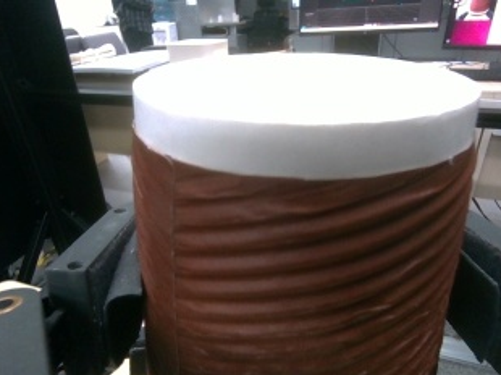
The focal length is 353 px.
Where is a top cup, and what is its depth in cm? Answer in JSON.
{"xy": [302, 243], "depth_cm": 5.1}
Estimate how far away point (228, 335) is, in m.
0.06
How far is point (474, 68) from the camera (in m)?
1.39
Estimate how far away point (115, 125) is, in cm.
169.2
